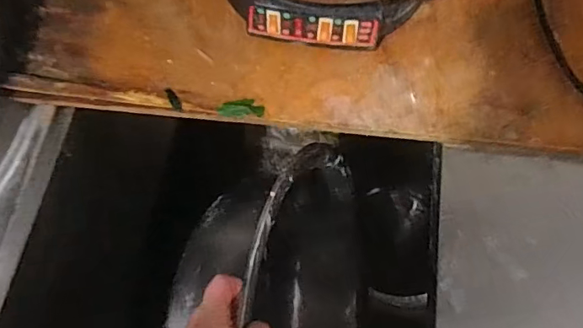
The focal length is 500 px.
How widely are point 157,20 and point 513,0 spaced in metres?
0.41

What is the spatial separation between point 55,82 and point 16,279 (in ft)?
0.67

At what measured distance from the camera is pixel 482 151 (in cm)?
52.0

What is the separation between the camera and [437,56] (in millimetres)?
557

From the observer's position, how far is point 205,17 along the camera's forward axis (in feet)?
1.88

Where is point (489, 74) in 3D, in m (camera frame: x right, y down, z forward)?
(0.211, -0.097, 0.547)

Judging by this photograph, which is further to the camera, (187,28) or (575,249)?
(187,28)

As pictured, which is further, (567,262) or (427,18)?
(427,18)

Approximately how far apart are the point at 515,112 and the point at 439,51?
10.3 cm

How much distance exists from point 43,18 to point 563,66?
57.6 centimetres

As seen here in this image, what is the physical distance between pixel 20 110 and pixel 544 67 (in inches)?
22.92

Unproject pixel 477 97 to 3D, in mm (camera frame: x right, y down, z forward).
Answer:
(195, -72, 538)

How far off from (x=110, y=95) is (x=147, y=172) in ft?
1.59

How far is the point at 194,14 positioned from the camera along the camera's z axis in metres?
0.57

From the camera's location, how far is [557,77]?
54.2 cm

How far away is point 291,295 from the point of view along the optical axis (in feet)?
2.44

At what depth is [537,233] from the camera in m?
0.51

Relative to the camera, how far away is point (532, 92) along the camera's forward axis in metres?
0.54

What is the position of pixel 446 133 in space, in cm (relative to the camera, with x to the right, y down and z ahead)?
(15.8, -3.2, 52.1)

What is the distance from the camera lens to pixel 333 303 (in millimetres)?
778
